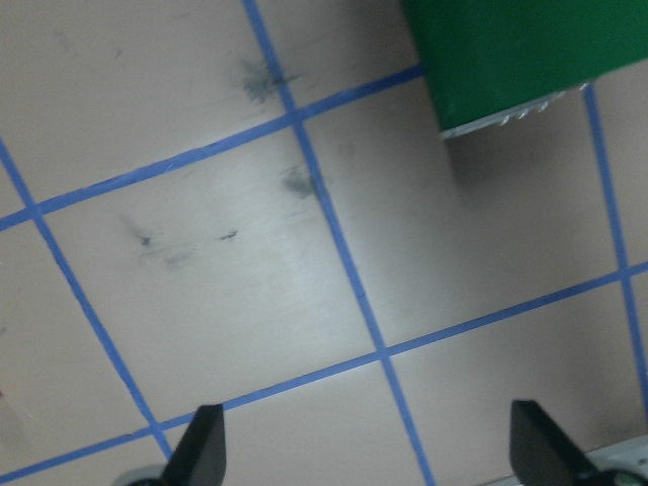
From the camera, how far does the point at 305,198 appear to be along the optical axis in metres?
0.41

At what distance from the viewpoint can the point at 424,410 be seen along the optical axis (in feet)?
1.56

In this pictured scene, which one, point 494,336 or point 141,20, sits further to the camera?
point 494,336

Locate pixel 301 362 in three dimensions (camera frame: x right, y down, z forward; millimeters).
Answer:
(-28, 119, 456)

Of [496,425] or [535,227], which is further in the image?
[496,425]

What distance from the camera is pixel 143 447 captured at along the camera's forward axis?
0.48m

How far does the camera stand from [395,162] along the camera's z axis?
406 millimetres

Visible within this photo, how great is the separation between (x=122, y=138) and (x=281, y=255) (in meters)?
0.17

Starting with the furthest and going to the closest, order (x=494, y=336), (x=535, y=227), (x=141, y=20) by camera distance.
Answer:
(x=494, y=336) → (x=535, y=227) → (x=141, y=20)

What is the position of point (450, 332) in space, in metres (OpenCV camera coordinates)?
(0.116, 0.089, 0.453)

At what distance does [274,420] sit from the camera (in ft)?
1.55

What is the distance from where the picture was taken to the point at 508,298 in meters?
0.44

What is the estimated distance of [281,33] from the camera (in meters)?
0.38

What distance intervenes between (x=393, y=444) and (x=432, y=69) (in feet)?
1.21

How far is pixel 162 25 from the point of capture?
14.58 inches

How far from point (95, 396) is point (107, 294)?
0.11 metres

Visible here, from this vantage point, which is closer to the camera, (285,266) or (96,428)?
(285,266)

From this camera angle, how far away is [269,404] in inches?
18.40

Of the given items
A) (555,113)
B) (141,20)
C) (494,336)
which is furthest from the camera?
(494,336)

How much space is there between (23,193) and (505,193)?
0.42 m

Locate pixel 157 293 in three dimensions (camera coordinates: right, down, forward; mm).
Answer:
(-159, 49, 431)

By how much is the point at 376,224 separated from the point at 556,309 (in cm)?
19.5

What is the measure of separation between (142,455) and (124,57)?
383 millimetres
